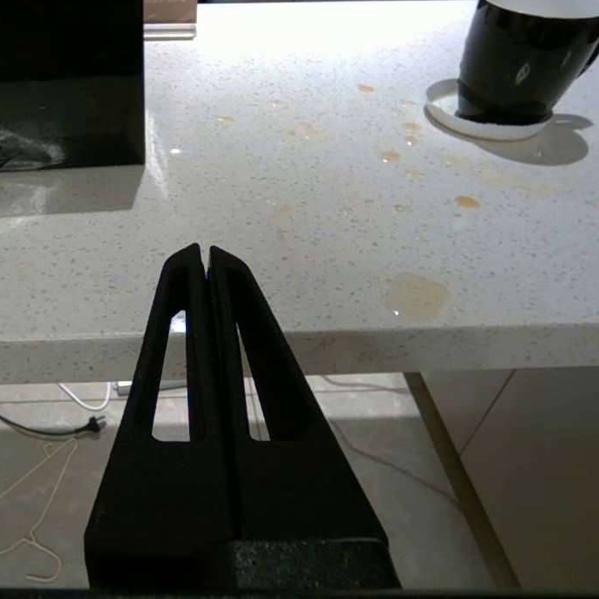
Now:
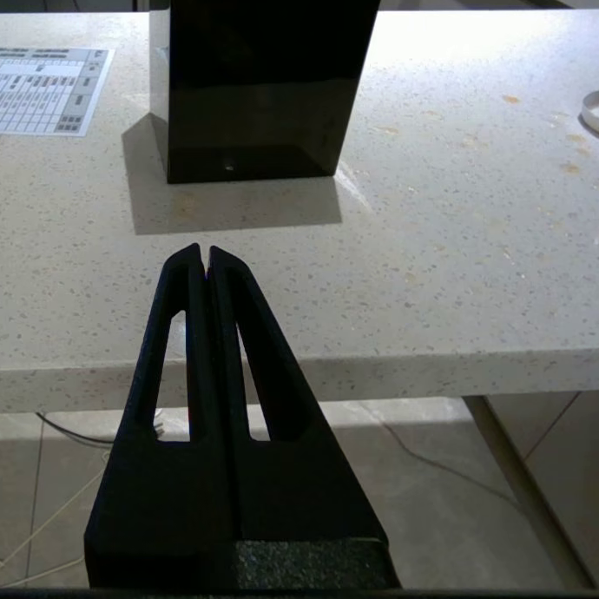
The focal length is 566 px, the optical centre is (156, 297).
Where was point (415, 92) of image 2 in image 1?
[271, 82]
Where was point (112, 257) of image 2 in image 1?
out of view
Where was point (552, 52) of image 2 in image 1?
[432, 41]
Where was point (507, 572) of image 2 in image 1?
[437, 568]
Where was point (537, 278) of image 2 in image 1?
[301, 262]
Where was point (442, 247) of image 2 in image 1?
[219, 233]
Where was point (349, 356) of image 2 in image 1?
[72, 337]
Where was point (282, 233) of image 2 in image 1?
[67, 219]
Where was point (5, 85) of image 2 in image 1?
out of view
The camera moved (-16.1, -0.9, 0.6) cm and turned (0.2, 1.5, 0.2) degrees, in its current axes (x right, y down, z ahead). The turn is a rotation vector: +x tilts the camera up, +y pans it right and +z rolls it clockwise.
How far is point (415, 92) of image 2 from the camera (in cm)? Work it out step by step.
Same point in image 1: (271, 82)
Lens distortion: small
Without the rotation = (271, 82) rotated by (-0.2, -1.5, -0.2) degrees = (255, 85)
Disparity in x = 255 − 415 = -160 px
Pixels from centre = 255 − 156 = 99 px
Depth = (focal length × move right − pixels from centre × move ahead) / disparity = (566 × (-16.1) − 99 × 0.6) / (-160) = (-9112.6 − 59.4) / (-160) = -9172 / (-160) = 57.3 cm
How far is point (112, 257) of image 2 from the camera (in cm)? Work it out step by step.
Same point in image 1: out of view, so can't triangulate
Depth by eye ≈ 36.9 cm
